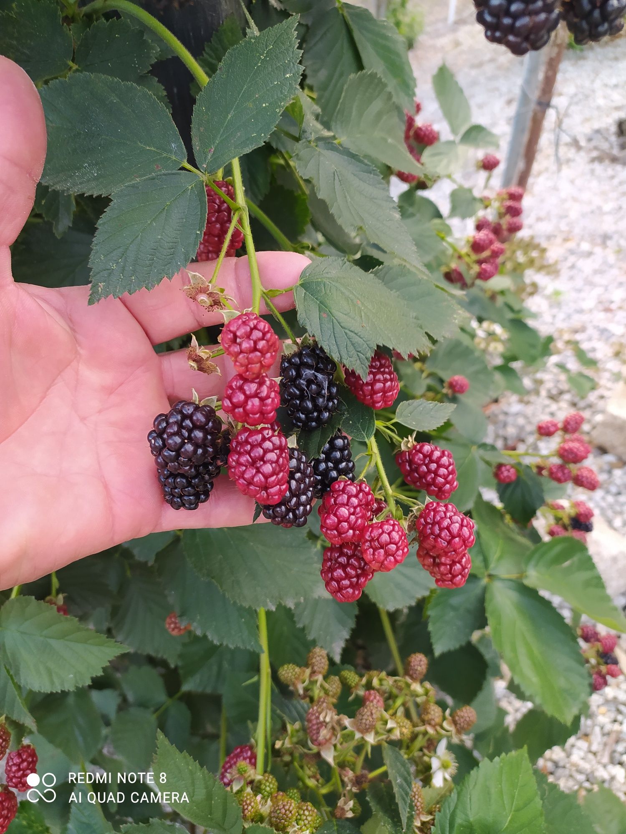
**Could you tell me how far apart the cluster of red berries at (490, 237) and the pink blackberry at (218, 225) really are?**
~25.6 cm

**The cluster of red berries at (490, 237): less than 80 cm from camera? Reply YES or NO.**
YES

**distance camera the pink blackberry at (218, 225)**
~24.6 cm

